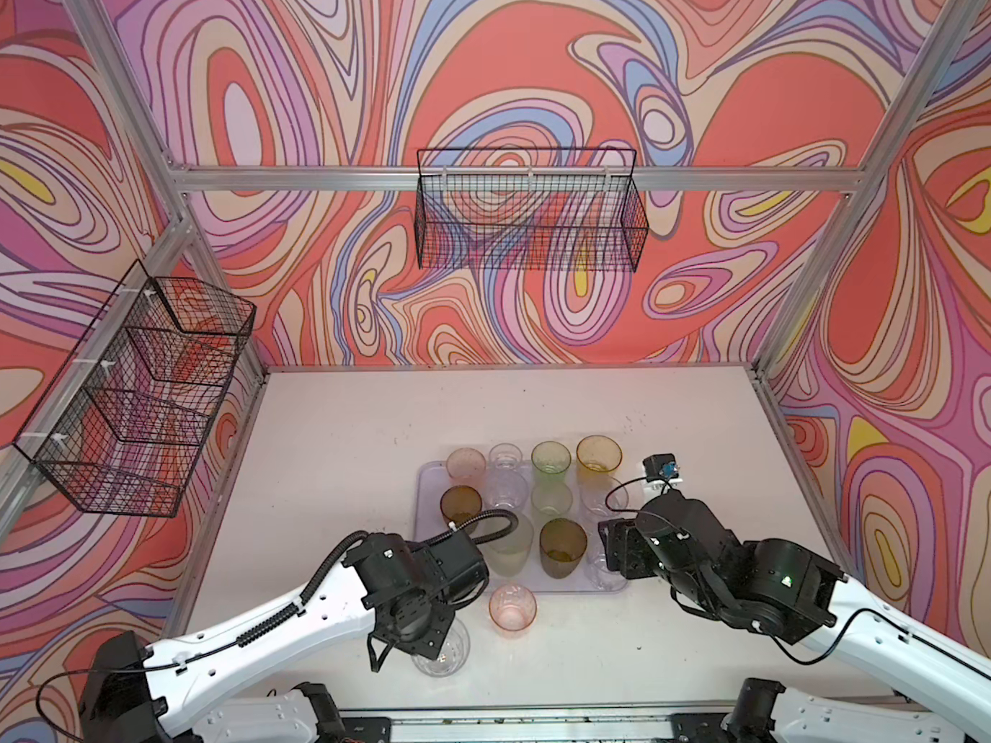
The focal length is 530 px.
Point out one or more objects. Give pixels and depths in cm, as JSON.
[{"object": "clear cup", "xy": [596, 486], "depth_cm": 99.2}, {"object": "bright green cup", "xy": [550, 459], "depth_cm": 103.1}, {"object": "peach cup", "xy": [467, 465], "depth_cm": 99.2}, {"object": "yellow plastic cup", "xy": [598, 458], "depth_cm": 102.4}, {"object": "small clear cup", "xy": [505, 459], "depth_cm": 104.6}]
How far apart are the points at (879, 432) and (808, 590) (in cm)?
59.2
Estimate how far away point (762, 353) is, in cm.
123.9
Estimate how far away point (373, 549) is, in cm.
52.7
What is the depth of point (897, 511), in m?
0.868
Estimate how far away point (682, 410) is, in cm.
115.9
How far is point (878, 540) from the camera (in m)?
0.914
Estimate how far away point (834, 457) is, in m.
1.024
